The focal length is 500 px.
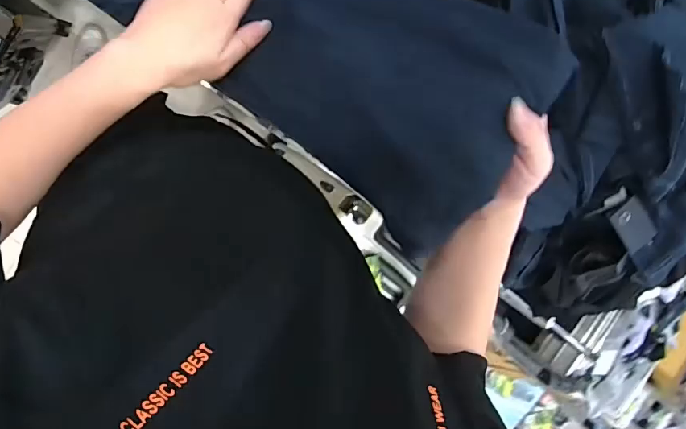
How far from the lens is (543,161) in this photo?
1.106 feet

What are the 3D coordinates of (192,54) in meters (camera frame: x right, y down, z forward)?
(-0.125, -0.136, 0.392)

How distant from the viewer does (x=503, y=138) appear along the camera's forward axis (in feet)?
1.05

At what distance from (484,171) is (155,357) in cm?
22.9

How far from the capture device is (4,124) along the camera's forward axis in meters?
0.32

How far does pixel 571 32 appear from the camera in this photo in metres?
0.64

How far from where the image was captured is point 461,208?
0.33 m

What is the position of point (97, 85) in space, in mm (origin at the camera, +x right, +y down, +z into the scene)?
(-191, -100, 346)

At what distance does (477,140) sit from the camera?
1.050 feet

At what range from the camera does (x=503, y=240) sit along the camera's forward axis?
0.42 metres

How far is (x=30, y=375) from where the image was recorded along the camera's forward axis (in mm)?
160

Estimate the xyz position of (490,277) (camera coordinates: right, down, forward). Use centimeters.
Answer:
(13.6, 6.0, 43.9)

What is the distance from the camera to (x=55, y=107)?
332 millimetres
